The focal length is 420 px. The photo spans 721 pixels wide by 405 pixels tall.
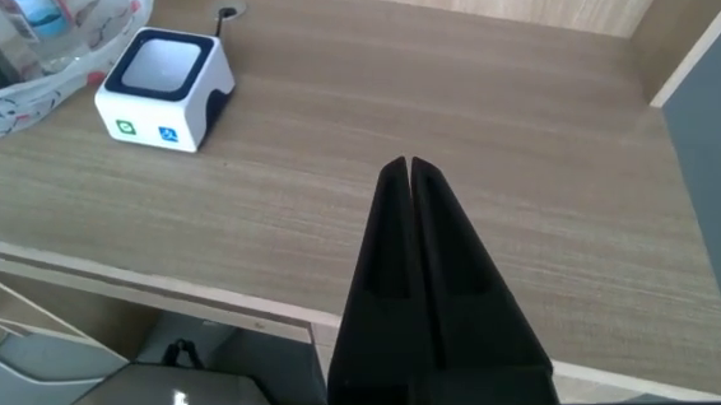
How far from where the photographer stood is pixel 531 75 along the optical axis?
0.548 meters

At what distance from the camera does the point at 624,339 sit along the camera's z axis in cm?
35.9

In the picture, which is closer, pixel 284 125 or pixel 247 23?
pixel 284 125

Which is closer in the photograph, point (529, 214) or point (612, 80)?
point (529, 214)

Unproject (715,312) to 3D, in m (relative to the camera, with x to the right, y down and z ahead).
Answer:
(0.327, 0.102, 0.376)

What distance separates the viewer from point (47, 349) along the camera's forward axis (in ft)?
3.360

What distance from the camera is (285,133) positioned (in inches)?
18.38

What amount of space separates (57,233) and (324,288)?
0.249 m

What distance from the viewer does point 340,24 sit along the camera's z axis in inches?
23.44

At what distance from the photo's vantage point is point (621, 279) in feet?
1.284

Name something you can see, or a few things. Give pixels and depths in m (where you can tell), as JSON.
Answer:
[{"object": "table", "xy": [499, 117], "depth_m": 0.499}, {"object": "black cable", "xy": [222, 15]}, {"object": "translucent shopping bag", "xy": [22, 99], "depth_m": 0.418}, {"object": "white barcode scanner", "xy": [164, 89], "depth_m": 0.410}]

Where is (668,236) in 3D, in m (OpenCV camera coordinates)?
(0.317, 0.035, 0.420)

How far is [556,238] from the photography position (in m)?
0.409

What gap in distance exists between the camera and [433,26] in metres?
0.605

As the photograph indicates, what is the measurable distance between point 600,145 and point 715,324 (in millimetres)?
214

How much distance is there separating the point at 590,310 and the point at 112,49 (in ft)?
1.894

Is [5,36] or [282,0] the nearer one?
[5,36]

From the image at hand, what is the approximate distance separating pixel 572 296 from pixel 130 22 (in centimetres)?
58.7
